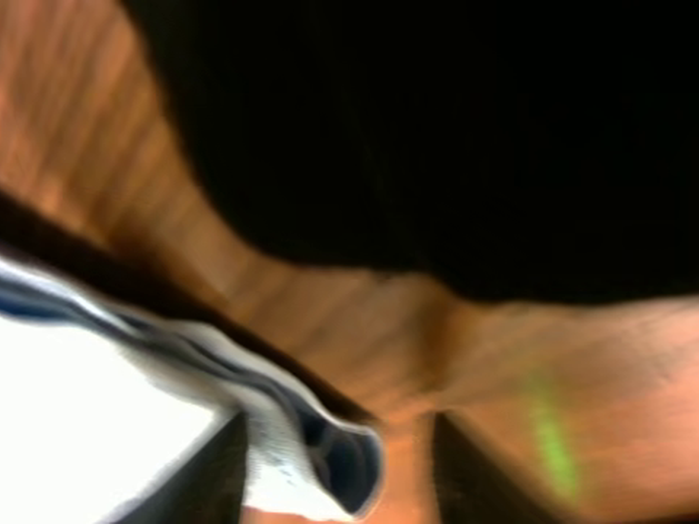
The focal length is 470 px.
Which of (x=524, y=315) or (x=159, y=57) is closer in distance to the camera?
(x=159, y=57)

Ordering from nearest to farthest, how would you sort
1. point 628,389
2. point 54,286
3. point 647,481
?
point 54,286
point 628,389
point 647,481

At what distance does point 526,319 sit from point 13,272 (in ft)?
0.253

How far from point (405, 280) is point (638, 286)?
0.034m

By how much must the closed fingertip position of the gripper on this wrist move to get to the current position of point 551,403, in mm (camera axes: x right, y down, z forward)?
(46, -4, 8)

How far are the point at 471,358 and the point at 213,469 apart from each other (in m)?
0.049

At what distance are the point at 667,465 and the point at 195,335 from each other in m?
0.133

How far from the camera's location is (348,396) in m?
0.102

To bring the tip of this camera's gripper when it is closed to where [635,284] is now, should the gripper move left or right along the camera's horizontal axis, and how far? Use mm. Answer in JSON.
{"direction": "right", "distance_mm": 45}

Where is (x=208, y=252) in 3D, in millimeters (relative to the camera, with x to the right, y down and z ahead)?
(-20, -1, 66)

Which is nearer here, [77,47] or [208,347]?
[77,47]

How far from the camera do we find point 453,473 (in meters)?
0.066

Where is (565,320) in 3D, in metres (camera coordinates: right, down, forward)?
(0.036, 0.010, 0.078)

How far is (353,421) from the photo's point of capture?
0.112m

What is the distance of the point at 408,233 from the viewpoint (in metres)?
0.062

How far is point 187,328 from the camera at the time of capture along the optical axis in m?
0.077

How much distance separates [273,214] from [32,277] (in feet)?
0.116

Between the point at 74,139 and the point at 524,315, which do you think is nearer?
the point at 74,139

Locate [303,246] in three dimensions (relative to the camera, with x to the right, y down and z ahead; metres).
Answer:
(-0.006, -0.002, 0.065)

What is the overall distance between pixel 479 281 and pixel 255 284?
34mm

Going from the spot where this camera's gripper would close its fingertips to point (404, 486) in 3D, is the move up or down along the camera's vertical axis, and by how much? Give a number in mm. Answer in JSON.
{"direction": "down", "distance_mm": 39}

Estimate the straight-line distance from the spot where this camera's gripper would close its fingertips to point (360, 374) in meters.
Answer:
0.013

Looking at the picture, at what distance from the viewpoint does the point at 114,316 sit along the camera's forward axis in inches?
2.81

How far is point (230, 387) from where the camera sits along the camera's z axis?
0.282ft

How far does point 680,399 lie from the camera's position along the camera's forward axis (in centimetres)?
10.0

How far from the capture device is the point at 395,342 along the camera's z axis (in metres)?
0.085

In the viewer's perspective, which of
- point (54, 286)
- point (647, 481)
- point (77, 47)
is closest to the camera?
point (77, 47)
